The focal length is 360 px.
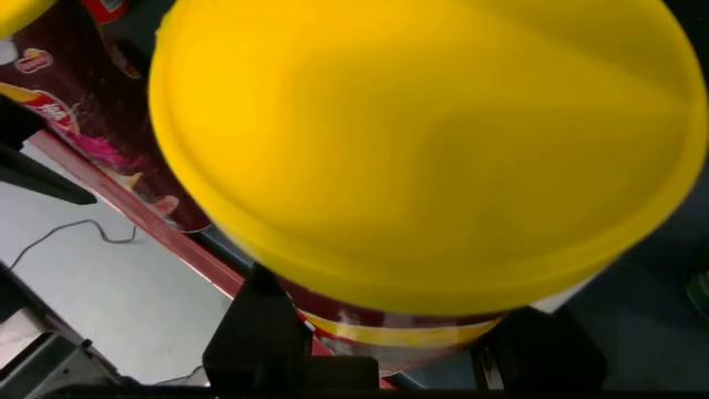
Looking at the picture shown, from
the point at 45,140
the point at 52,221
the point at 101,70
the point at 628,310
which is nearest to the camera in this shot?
the point at 101,70

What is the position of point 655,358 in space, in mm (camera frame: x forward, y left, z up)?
(247, -205, -107)

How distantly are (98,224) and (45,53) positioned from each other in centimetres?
151.8

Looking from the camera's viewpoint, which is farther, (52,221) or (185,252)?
(52,221)

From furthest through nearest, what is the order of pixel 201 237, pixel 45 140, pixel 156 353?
pixel 156 353 > pixel 45 140 > pixel 201 237

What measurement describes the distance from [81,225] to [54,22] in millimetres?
1580

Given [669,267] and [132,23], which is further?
[132,23]

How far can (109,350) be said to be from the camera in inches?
47.90

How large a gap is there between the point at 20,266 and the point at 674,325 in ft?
6.18

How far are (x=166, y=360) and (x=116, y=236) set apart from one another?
1.710 ft

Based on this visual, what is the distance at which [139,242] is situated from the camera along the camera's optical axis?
1.35 m

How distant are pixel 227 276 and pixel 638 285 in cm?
32.5

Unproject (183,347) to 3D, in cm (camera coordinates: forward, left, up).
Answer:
(117.9, 54.8, -47.7)

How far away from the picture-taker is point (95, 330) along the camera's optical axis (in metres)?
1.25

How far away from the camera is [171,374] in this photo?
115.9cm

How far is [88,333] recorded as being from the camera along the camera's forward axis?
1.25 metres

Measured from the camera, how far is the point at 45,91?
17.4 centimetres

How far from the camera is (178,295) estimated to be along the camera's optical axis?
1248mm

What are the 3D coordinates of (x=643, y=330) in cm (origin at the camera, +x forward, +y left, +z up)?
(25.6, -20.3, -9.2)

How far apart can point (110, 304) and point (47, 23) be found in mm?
1402

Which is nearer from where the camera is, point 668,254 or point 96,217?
point 668,254

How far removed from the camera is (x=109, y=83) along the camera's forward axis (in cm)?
19.4

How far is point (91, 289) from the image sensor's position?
1.31 m
